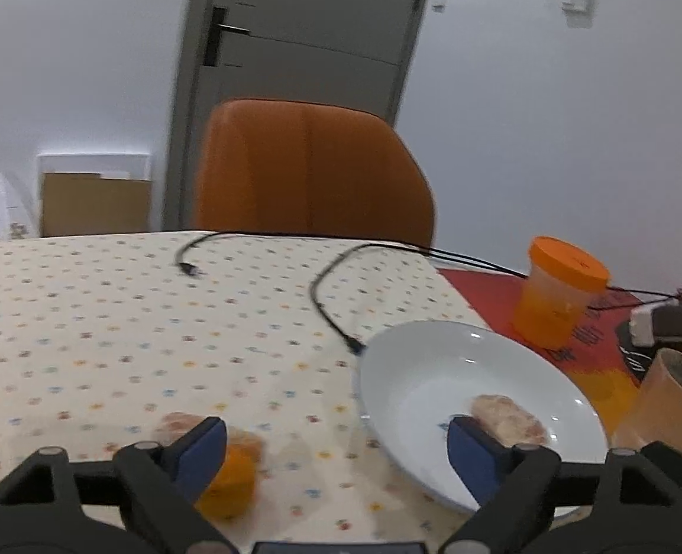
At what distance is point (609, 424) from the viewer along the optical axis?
0.367m

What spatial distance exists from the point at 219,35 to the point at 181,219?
0.737 m

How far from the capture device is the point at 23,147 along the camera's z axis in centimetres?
129.8

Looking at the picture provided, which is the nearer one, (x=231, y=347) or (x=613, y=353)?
(x=231, y=347)

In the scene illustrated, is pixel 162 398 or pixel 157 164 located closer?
pixel 162 398

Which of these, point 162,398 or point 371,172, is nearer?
point 162,398

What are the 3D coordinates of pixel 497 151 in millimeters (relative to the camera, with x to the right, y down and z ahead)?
(455, -376, 1198)

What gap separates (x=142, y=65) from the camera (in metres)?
1.345

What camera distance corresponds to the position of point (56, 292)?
1.182 ft

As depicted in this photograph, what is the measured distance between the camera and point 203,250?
487mm

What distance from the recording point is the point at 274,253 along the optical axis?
0.518 m

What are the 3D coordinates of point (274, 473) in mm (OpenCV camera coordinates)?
(-42, 121, 250)

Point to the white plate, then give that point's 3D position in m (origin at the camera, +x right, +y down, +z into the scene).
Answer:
(439, 351), at (0.084, 0.063, 0.368)

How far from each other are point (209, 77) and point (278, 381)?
4.773ft

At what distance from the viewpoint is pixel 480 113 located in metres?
1.266

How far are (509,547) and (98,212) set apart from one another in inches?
67.69

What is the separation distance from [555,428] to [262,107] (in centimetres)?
59.7

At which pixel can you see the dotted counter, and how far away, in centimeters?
(66, 339), 30.8 centimeters

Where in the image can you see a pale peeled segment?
[175,425]

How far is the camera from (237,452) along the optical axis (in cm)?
22.2
